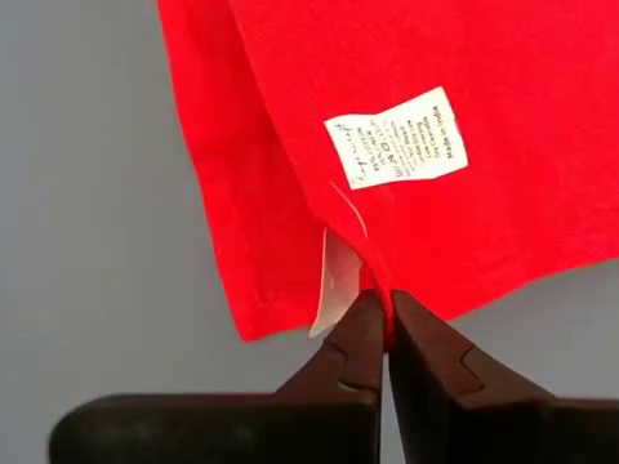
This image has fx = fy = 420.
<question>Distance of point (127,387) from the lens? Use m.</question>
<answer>0.216 meters, roughly.</answer>
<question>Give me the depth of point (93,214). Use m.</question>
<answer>Maybe 0.217 meters.</answer>
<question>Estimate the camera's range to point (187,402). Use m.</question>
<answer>Point (187,402) sits about 0.036 meters away.</answer>
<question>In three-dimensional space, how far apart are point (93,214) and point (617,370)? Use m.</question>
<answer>The distance is about 0.274 meters.</answer>
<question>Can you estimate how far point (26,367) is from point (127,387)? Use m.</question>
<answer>It comes to 0.051 meters.</answer>
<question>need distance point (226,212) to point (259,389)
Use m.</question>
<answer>I'd say 0.090 meters.</answer>
